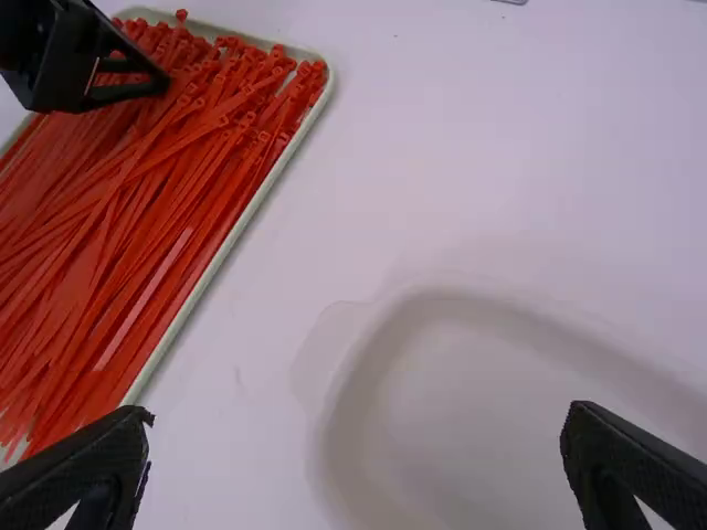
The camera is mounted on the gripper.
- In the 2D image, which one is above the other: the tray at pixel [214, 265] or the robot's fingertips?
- the tray at pixel [214, 265]
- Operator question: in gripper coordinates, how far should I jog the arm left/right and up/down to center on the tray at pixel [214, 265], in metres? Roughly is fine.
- left by 0.10 metres, down by 0.05 metres
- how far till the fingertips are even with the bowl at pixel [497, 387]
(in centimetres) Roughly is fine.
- 12 centimetres
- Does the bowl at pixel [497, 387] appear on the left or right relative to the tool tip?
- right
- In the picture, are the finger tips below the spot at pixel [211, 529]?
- no
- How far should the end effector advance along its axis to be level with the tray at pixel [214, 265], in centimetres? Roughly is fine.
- 20 centimetres
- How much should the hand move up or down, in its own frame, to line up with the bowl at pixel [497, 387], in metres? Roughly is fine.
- down by 0.09 metres
